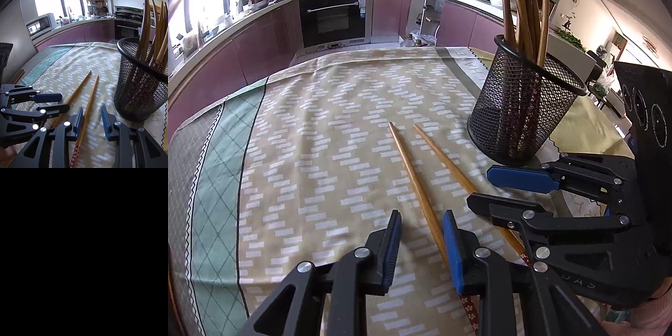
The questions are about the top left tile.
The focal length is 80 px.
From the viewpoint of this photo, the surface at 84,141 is 96 millimeters away.
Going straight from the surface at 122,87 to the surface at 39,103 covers 172 millimeters.
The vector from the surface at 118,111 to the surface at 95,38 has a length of 1552 millimeters.
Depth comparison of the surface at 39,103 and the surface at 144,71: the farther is the surface at 39,103.
